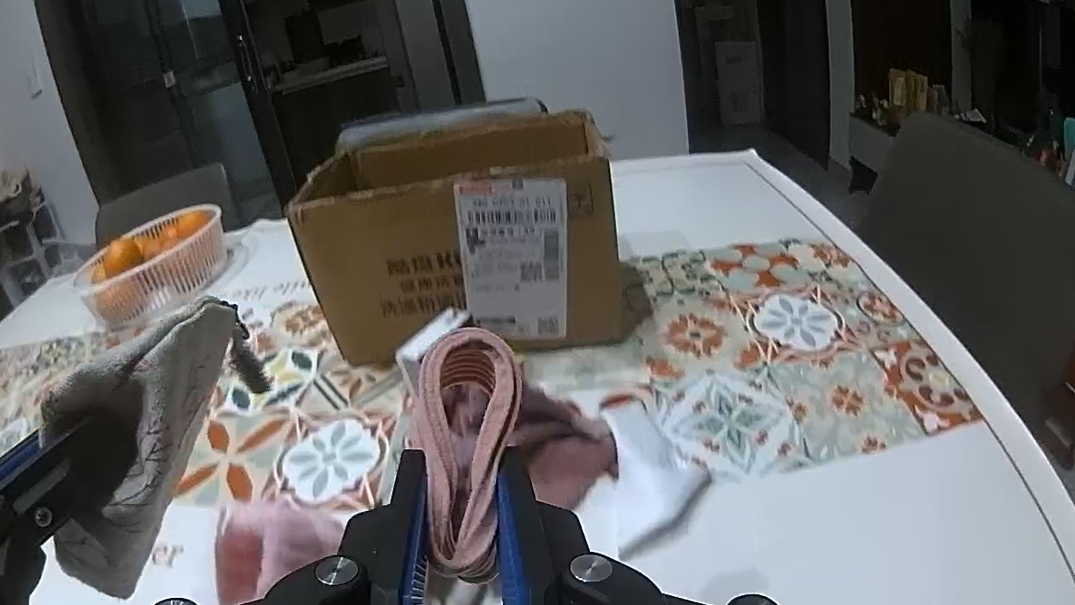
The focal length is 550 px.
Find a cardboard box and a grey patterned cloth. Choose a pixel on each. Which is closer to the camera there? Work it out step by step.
Cardboard box: pixel (379, 236), depth ≈ 37.9 cm
Grey patterned cloth: pixel (158, 380), depth ≈ 13.5 cm
Depths: 13.5 < 37.9
Closer: grey patterned cloth
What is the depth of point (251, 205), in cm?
190.6
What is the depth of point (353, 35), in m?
3.41
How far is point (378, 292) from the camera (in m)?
0.41
